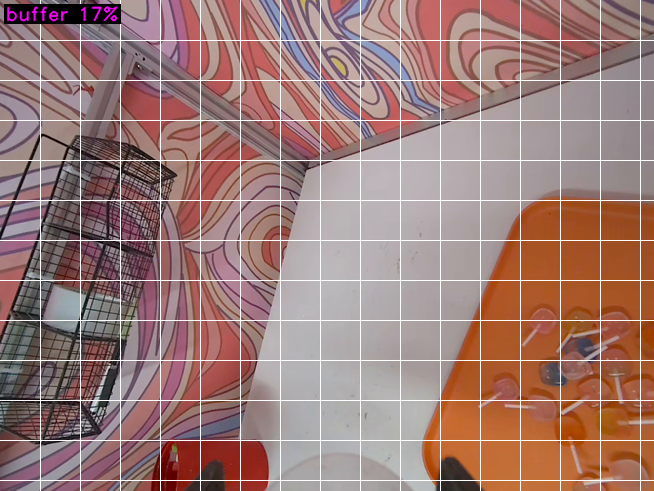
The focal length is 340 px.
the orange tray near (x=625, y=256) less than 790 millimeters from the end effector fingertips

Yes

